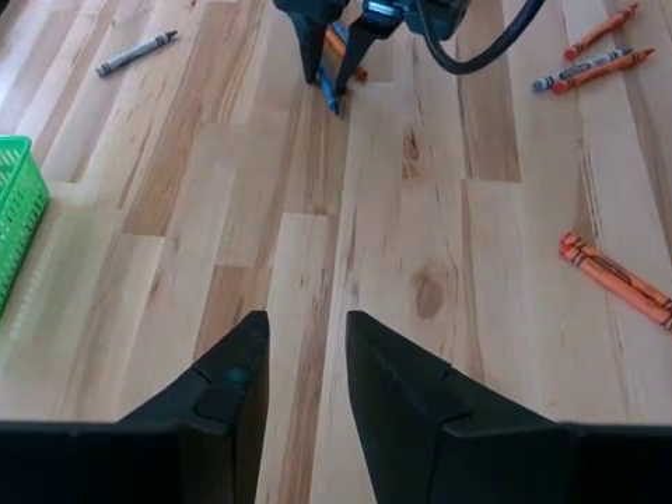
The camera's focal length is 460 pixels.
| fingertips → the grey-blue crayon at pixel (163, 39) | 435 millimeters. |
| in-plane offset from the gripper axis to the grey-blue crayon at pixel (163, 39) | 120 millimeters to the left, then 105 millimeters up. |
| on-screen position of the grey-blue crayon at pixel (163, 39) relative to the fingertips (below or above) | Above. |
